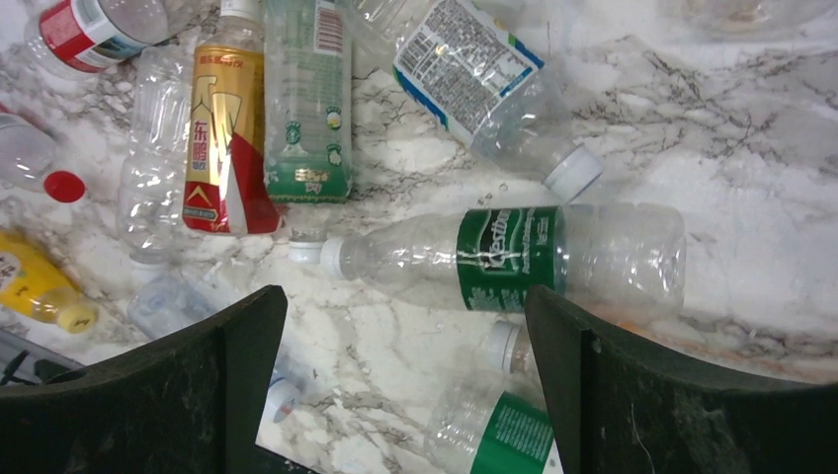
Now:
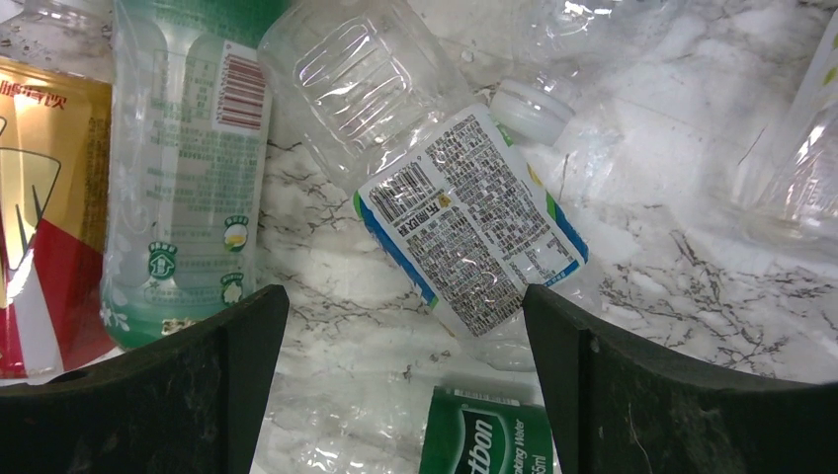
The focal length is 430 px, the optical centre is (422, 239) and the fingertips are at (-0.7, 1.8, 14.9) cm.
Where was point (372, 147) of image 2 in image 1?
[396, 31]
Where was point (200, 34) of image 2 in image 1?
out of view
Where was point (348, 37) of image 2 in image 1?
out of view
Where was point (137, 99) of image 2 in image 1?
[276, 44]
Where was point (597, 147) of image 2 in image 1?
[568, 9]
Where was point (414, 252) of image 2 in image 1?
[427, 88]
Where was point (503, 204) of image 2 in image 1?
[474, 41]
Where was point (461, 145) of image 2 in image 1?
[444, 13]
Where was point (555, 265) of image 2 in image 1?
[514, 71]
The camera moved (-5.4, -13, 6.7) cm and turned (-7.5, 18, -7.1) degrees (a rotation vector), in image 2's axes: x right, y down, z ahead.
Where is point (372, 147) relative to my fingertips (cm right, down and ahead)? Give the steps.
In image 1: (396, 31)
Lens distortion: small
Without the rotation = (396, 31) rotated by (7.5, -18, 7.1) degrees = (280, -72)
Shift in y = -72 - 147 = -219 px
Pixels from centre = -72 - 239 = -311 px
Depth = (focal length * move down - pixels from centre * move ahead) / shift = (430 * (-13) - (-311) * 6.7) / (-219) = (-5590 - (-2083.7)) / (-219) = -3506.3 / (-219) = 16.0 cm
Right of the camera = (x - centre x) * depth / focal length = (372 - 422) * 16.0 / 430 = -1.9 cm
Down from the camera = (y - centre y) * depth / focal length = (147 - 239) * 16.0 / 430 = -3.4 cm
Offset = (right, down, depth) - fingertips = (-1.9, -3.4, 16.0) - (-0.7, 1.8, 14.9) = (-1.2, -5.2, 1.1) cm
Would closing now pinch that exact spot? no
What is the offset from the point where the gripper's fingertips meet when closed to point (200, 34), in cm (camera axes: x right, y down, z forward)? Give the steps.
In image 1: out of view, so can't triangulate
Estimated depth: about 15.6 cm
Right of the camera: about -8.2 cm
Down from the camera: about -7.6 cm
Offset = (right, down, depth) - fingertips = (-8.2, -7.6, 15.6) - (-0.7, 1.8, 14.9) = (-7.5, -9.4, 0.7) cm
Would closing now pinch that exact spot? no
